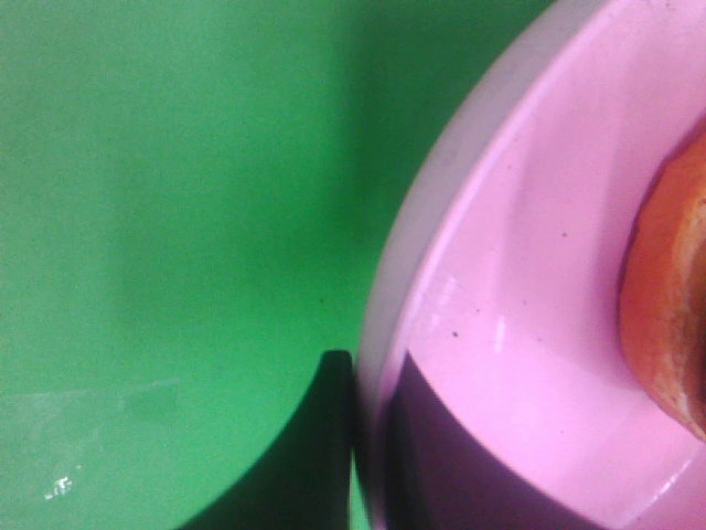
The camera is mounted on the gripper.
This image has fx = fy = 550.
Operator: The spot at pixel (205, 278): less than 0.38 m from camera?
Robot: yes
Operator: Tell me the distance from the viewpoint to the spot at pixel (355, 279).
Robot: It's about 0.174 m away.
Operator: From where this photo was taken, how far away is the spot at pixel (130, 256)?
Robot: Roughly 0.154 m from the viewpoint.
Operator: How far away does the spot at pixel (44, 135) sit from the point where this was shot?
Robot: About 0.140 m.
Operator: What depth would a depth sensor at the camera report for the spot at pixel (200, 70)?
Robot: 0.145 m.
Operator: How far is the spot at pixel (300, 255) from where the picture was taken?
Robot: Around 0.167 m.
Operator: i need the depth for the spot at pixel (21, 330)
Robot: Roughly 0.152 m from the viewpoint.
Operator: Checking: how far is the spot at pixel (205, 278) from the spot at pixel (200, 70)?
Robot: I get 0.058 m.
